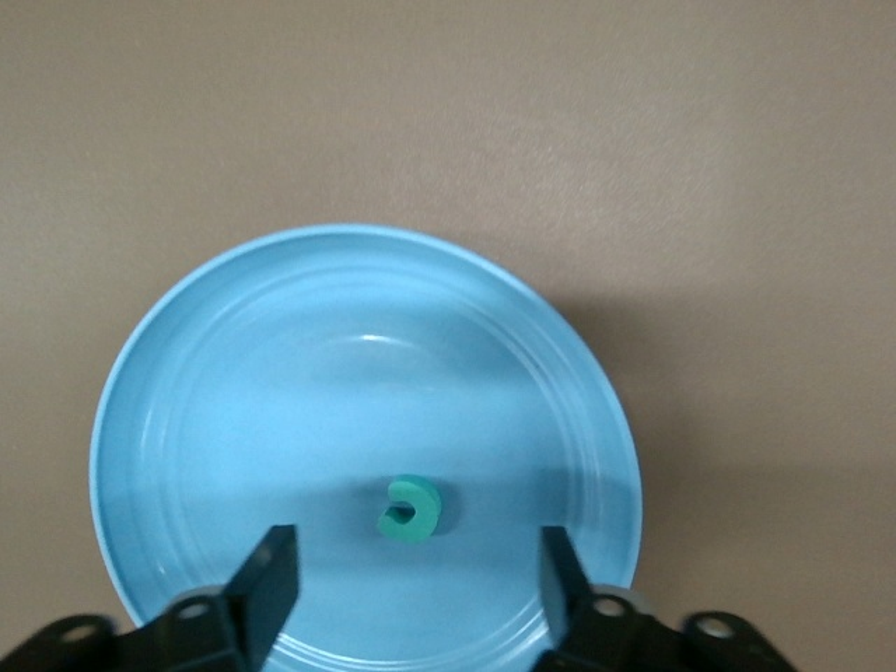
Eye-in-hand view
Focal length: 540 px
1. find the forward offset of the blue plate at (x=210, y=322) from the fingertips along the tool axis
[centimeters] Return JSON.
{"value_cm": 4.2}
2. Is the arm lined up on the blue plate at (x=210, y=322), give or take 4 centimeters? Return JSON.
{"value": false}
